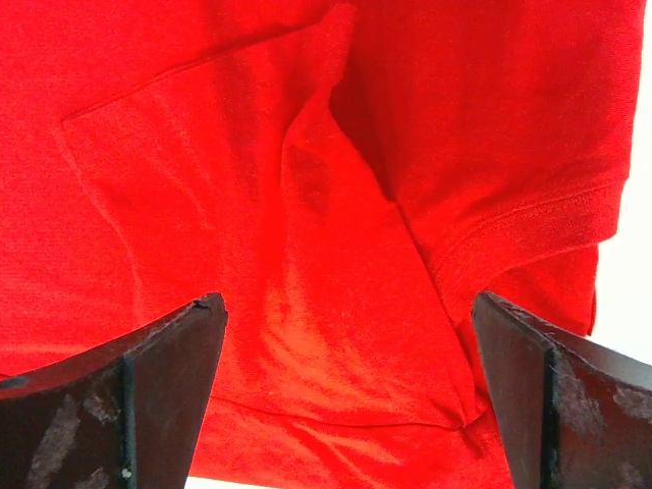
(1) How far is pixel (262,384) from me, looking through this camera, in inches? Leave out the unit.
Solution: 10.1
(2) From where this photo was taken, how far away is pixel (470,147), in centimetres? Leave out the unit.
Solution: 17.5
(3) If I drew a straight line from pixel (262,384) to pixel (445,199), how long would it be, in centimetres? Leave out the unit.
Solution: 15.0
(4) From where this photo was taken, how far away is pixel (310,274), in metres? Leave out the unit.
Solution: 0.216
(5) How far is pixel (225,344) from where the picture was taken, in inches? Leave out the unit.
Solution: 9.7
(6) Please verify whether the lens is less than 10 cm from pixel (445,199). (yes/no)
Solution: No.
